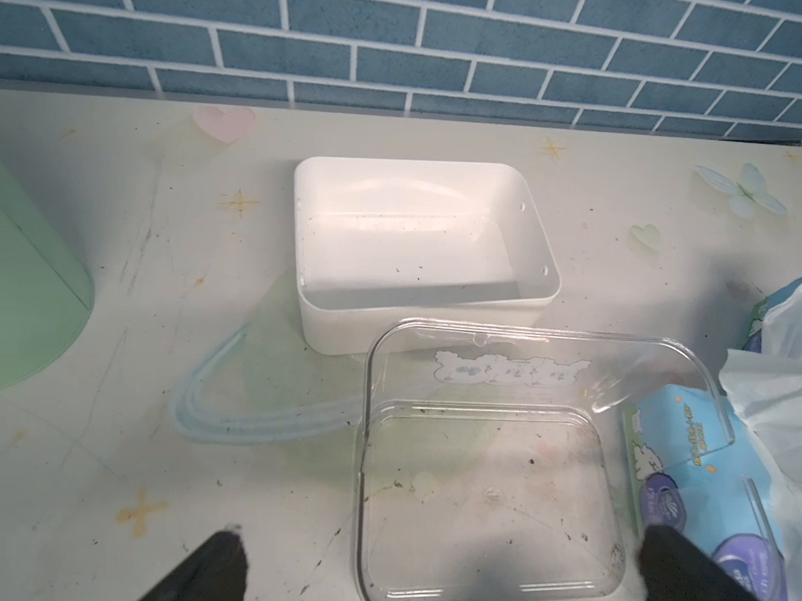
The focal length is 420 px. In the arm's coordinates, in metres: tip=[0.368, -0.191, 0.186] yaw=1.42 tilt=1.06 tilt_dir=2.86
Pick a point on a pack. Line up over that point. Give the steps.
Pack: pixel (693, 480)
Spot straight below the gripper: (369, 568)
Offset right in the image ~ 0.172 m
Offset up in the image ~ 0.038 m
Image right, in the arm's axes = (cos(yaw), sin(yaw)) = (cos(1.42), sin(1.42)) = (0.150, 0.989)
Image up, in the arm's axes = (-sin(yaw), cos(yaw)) = (-0.989, 0.150)
Move = offset right * image right + offset up * image up = 0.172 * (0.150, 0.989) + 0.038 * (-0.989, 0.150) = (-0.012, 0.176) m
New position = tip + move = (0.368, -0.191) + (-0.012, 0.176) = (0.356, -0.015) m
Distance to move = sqrt((-0.012)**2 + 0.176**2) = 0.176 m
Lined up already (within 0.02 m)? 0.176 >= 0.02, so no
